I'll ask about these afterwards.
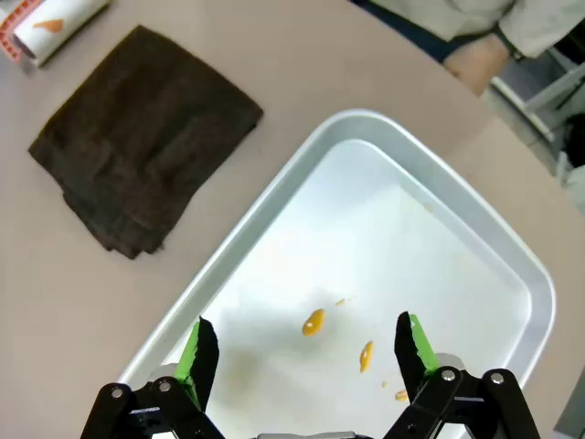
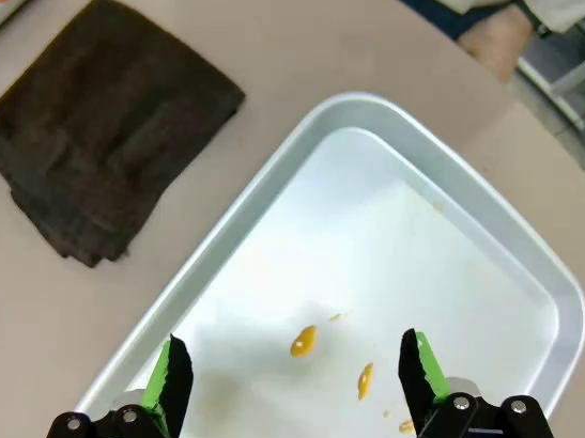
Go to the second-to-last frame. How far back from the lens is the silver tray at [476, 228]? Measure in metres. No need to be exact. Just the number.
0.27
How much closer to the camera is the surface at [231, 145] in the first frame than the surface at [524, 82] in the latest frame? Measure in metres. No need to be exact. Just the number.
0.93
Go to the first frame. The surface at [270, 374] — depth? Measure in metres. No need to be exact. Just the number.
0.23
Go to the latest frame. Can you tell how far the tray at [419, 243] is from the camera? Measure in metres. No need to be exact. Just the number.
0.27
